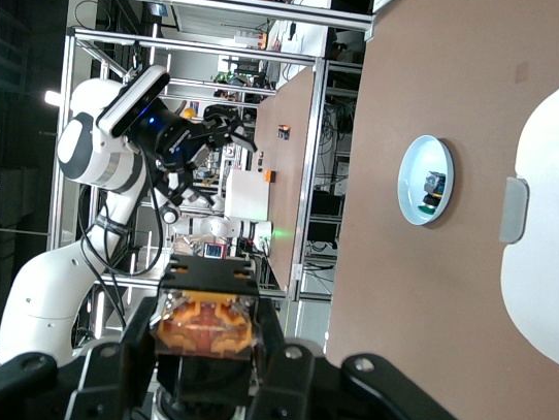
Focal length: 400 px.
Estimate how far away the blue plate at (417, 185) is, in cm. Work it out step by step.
Real size: about 18.3 cm
Edges: (420, 224), (431, 135)
Apparent size = sqrt((431 - 420)^2 + (224 - 135)^2) = 90 px
Depth = focal length * real size / apparent size = 400 * 18.3 / 90 = 81.3 cm
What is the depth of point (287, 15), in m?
1.25
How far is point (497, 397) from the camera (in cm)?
57.7
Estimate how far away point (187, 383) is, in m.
0.13
